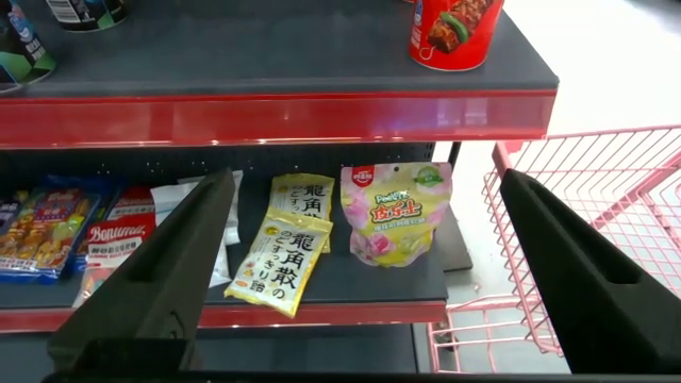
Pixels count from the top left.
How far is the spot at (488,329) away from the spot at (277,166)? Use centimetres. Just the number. 80.1
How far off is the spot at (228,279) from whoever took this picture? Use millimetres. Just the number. 617
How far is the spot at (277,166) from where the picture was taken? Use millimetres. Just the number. 781
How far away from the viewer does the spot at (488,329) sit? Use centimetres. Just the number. 104.3
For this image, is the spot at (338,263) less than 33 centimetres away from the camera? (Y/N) N
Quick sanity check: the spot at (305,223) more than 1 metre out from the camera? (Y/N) N
